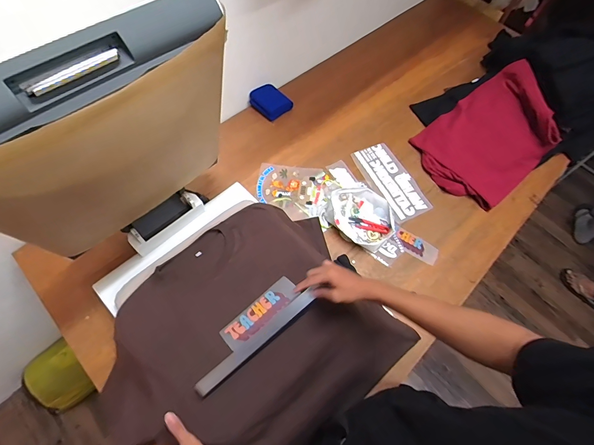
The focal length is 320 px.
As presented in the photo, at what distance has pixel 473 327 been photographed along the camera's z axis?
505 mm

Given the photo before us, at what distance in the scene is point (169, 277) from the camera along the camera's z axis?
698mm

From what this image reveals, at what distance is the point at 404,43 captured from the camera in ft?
4.084

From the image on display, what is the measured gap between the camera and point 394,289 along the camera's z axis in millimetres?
568

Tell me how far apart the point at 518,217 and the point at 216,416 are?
99.6cm

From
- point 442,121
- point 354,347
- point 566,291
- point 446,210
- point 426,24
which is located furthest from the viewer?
point 566,291

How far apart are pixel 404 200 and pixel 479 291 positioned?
1.042 m

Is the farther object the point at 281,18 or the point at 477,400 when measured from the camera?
the point at 477,400

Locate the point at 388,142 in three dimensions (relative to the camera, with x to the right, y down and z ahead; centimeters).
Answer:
(30.5, -26.8, 106.5)

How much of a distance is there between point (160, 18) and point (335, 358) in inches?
27.17

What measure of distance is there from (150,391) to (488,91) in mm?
1299

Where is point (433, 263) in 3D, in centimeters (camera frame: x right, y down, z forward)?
(37.9, 11.5, 88.5)

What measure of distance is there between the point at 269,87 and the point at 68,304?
847mm

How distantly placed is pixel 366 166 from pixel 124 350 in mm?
809

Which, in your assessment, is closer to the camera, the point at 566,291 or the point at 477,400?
the point at 477,400

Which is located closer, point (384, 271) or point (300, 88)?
point (384, 271)

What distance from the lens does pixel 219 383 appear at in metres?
0.595

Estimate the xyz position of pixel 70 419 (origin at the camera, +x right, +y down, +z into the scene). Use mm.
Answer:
(-904, 784, 1268)

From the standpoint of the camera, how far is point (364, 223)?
90.2 centimetres

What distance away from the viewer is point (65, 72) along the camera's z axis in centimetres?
36.4

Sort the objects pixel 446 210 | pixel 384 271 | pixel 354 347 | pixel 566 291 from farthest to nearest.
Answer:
pixel 566 291 → pixel 446 210 → pixel 384 271 → pixel 354 347

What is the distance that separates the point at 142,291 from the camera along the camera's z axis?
671 millimetres

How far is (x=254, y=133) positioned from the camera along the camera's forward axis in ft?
3.396
